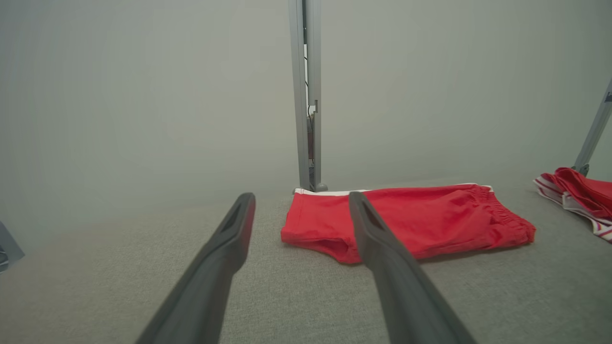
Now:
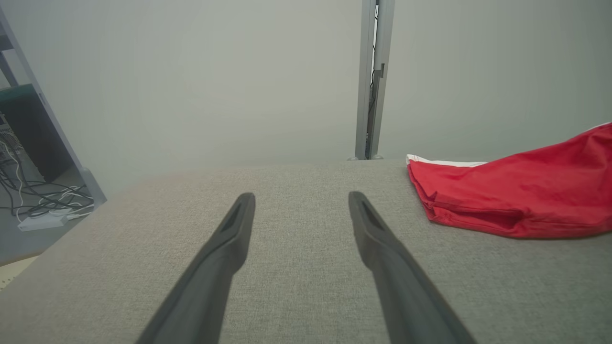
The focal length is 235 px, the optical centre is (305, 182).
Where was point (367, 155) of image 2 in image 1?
[312, 184]
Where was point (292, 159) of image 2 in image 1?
[236, 193]
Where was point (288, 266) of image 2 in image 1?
hidden
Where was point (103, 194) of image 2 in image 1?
[18, 250]
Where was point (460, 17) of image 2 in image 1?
[379, 57]
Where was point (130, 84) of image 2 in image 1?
[47, 126]
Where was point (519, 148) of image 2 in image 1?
[445, 167]
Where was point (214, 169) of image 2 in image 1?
[142, 218]
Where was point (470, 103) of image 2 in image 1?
[397, 131]
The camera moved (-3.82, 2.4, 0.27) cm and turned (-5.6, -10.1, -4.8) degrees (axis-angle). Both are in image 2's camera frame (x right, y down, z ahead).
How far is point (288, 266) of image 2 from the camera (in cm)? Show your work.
Same point in image 1: hidden, so can't triangulate
Estimated depth ≈ 22.4 cm
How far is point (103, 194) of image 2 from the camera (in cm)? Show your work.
Same point in image 1: (18, 250)
Lens distortion: too large to triangulate
Estimated depth ≈ 82.5 cm
